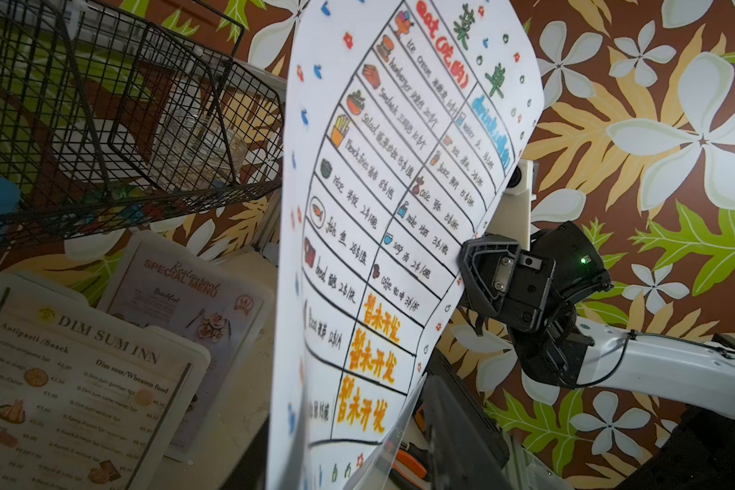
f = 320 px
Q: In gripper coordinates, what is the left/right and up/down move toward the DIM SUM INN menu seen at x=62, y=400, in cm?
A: It's 25 centimetres left and 15 centimetres down in the gripper's frame.
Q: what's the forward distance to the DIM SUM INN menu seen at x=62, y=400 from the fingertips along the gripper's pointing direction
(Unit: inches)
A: 4 inches or so.
